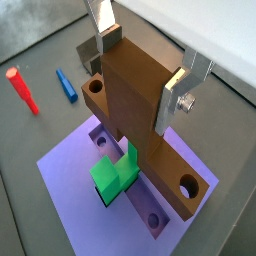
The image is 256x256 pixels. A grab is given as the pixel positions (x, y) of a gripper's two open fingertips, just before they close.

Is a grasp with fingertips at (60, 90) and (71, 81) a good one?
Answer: Yes

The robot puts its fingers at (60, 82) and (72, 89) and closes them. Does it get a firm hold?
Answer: No

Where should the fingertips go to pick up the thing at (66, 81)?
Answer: [[59, 90], [73, 81]]

